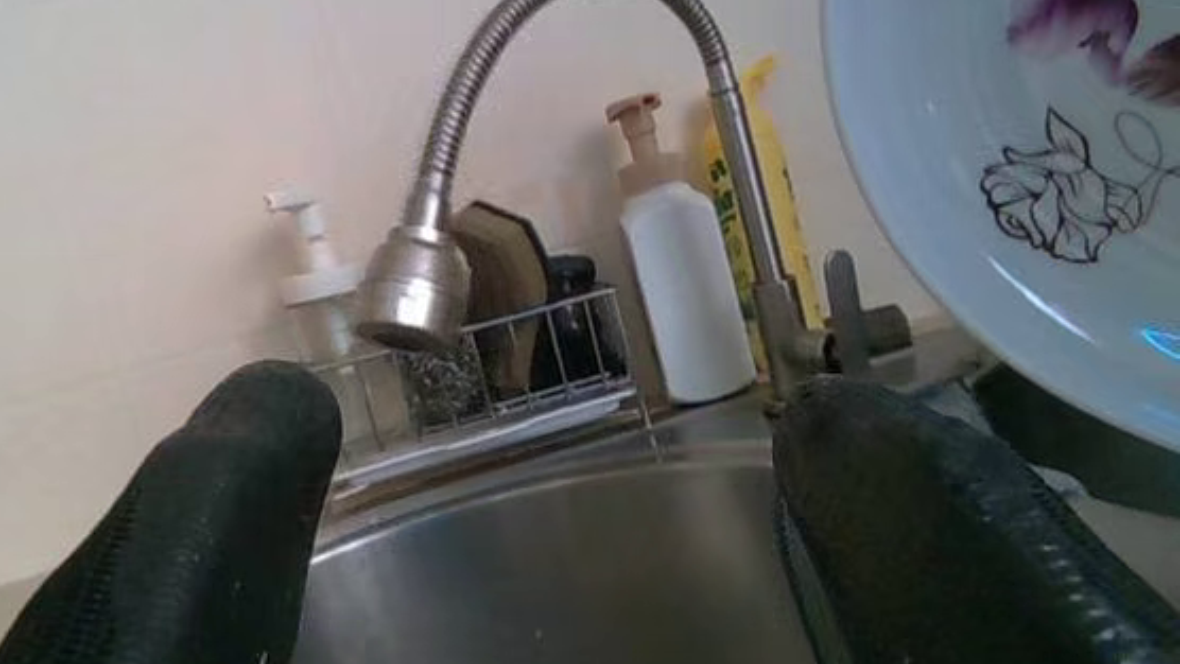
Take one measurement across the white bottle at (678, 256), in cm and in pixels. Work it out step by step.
Physical size ≈ 18.6 cm
Opposite edges: (635, 96), (716, 397)
Size in pixels = √((716 - 635)² + (397 - 96)²) = 312 px
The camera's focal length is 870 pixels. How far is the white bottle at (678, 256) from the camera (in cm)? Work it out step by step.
Depth = focal length · physical size / size in pixels = 870 · 18.6 / 312 = 51.9 cm
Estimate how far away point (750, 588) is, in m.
0.42
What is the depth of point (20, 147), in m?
0.54
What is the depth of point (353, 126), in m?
0.56
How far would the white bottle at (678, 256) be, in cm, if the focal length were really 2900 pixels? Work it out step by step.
Depth = focal length · physical size / size in pixels = 2900 · 18.6 / 312 = 172.9 cm
